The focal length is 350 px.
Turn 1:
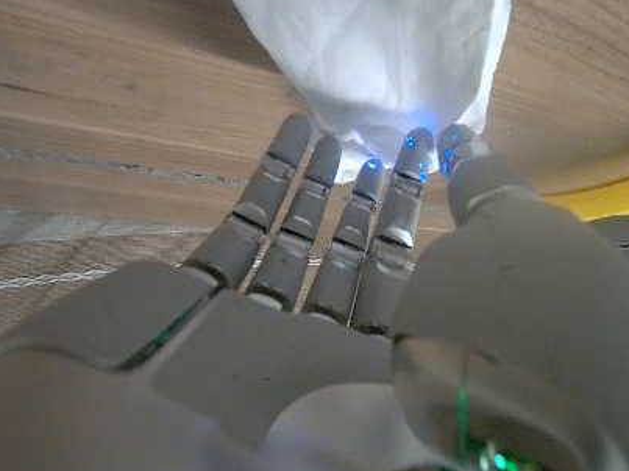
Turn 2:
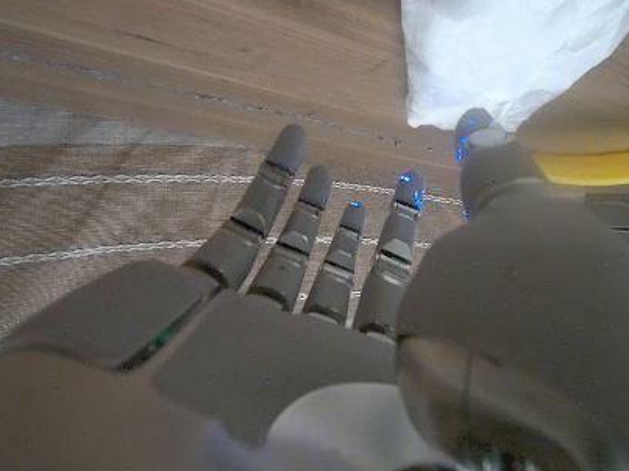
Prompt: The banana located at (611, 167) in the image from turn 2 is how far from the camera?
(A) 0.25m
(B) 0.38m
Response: (B)

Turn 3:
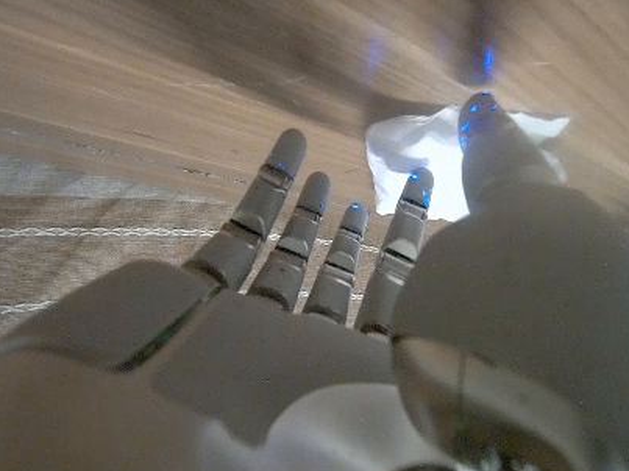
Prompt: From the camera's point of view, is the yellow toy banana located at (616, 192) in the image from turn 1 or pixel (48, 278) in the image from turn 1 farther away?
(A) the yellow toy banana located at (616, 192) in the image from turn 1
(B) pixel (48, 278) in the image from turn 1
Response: (B)

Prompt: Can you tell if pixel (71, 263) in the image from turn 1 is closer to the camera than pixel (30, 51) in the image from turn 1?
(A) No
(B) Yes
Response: (A)

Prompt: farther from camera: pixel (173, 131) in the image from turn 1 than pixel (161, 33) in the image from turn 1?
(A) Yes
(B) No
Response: (A)

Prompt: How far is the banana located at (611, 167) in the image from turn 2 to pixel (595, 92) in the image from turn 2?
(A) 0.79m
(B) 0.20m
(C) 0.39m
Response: (B)

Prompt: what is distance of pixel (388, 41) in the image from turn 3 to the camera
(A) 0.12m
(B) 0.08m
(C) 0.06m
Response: (A)

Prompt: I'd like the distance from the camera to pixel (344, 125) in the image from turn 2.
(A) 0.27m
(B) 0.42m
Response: (B)

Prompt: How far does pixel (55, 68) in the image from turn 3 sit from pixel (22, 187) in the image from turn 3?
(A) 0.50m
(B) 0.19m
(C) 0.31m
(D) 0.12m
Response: (A)

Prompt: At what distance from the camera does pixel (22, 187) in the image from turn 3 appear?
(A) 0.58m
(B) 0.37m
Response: (A)

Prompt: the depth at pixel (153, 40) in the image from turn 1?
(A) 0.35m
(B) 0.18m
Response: (B)

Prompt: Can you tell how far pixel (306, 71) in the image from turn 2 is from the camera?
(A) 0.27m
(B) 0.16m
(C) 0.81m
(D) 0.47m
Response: (A)

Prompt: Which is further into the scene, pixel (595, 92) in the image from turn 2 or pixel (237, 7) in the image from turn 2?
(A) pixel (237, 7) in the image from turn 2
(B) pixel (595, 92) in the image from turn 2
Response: (B)

